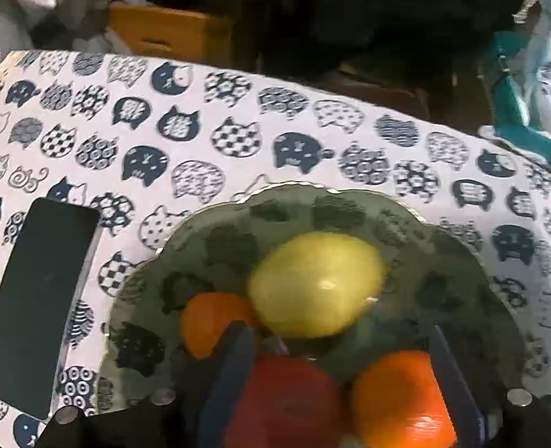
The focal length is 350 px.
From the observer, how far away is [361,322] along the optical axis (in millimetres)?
226

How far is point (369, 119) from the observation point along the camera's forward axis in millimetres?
287

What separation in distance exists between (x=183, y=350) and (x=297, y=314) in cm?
9.0

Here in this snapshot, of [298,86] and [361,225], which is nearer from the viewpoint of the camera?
[361,225]

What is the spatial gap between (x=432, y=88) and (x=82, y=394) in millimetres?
744

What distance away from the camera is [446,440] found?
0.457 ft

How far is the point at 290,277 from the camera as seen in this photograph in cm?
17.7

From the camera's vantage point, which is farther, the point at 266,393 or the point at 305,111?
the point at 305,111

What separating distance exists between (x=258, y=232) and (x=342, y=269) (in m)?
0.09

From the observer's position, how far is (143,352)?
210 millimetres

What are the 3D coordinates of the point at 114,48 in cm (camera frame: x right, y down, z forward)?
(-37.8, -38.7, 66.6)

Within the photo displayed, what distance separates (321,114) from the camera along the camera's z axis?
28.4cm

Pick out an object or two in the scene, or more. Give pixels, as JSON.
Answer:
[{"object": "glass bowl", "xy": [319, 193]}]

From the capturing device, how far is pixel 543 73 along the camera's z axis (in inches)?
14.86

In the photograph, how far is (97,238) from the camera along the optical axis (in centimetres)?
24.2

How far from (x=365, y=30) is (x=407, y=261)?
35.1cm

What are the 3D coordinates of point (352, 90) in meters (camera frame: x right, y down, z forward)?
(0.153, -0.281, 0.691)

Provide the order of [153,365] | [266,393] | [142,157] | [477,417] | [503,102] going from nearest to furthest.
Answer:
1. [477,417]
2. [266,393]
3. [153,365]
4. [142,157]
5. [503,102]
